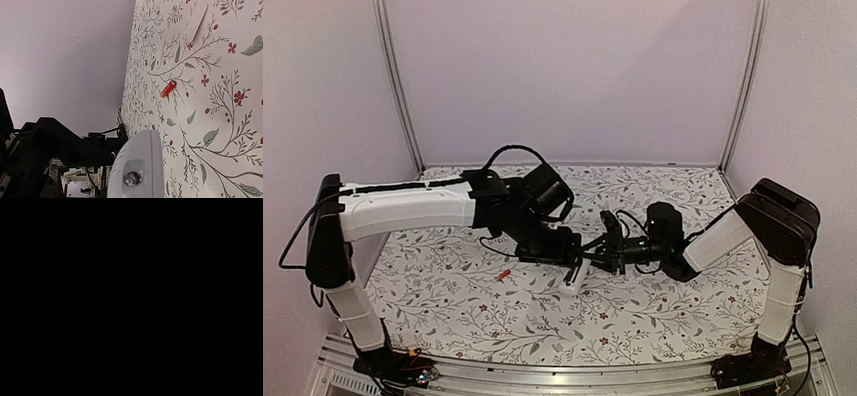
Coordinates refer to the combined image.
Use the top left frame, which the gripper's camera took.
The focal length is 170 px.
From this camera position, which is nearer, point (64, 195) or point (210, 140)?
point (210, 140)

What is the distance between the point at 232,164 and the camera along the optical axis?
0.438 ft

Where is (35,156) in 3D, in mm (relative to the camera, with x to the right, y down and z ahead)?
(-94, 55, 142)

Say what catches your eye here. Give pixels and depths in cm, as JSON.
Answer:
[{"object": "red battery", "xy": [168, 88], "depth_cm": 27.0}]

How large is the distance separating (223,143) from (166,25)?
0.239 m

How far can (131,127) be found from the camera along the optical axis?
0.511 m

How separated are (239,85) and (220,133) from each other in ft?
0.174

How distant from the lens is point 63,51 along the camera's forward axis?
621mm

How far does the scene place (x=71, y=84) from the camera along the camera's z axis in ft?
2.208

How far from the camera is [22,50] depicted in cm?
57.9

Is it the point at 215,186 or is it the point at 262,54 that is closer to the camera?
the point at 262,54

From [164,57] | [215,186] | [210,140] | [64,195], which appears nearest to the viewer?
[215,186]

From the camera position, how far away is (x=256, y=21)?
0.111 meters

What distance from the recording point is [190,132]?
0.212m

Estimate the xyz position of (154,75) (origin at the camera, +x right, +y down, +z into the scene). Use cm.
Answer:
(4.8, -4.9, 35.2)

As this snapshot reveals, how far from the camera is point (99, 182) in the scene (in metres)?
1.323

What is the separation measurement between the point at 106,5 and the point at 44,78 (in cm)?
38.3

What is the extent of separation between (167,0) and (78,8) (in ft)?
1.368
